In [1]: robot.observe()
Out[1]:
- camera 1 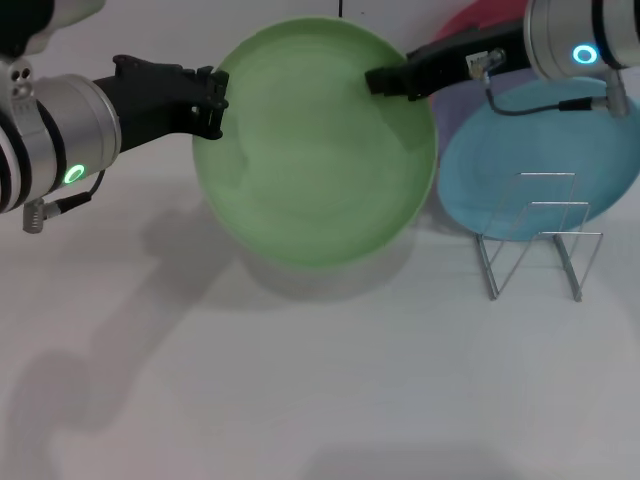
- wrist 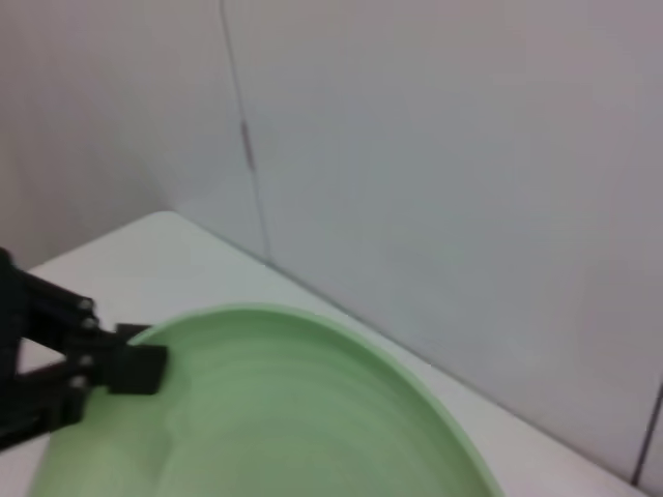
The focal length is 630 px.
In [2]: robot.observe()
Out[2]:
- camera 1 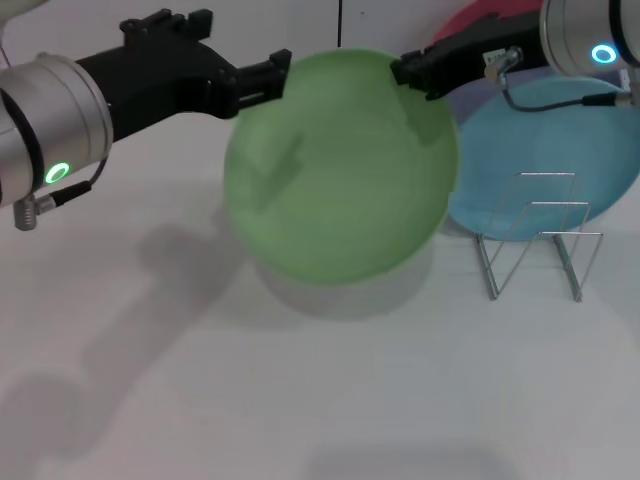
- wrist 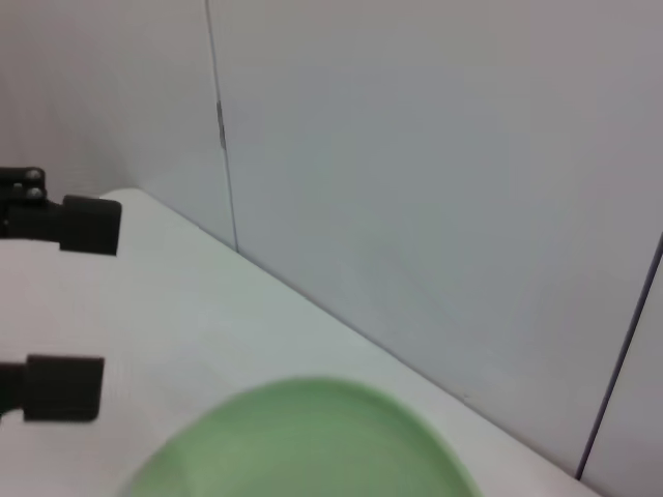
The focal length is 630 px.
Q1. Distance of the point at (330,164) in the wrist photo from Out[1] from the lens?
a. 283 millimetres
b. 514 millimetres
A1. b.

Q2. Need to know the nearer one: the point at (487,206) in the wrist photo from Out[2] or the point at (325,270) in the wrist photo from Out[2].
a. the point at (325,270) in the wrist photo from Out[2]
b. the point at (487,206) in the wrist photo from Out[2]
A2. b.

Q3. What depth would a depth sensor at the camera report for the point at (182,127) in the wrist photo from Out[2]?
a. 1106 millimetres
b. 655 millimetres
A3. b.

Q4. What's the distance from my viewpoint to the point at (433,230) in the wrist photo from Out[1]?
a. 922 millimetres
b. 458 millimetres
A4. b.

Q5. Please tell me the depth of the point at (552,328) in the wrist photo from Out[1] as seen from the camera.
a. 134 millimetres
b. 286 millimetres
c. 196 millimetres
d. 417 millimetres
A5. d.

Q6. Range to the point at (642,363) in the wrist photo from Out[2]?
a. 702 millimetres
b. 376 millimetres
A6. b.

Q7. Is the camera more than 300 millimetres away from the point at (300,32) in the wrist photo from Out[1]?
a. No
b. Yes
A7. b.

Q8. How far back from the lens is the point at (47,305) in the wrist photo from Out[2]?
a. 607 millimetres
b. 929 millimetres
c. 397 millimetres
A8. a.

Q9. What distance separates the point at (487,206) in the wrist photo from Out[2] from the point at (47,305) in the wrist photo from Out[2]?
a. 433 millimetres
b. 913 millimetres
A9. a.

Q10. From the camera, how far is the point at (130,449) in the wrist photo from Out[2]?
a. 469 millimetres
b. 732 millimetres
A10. a.

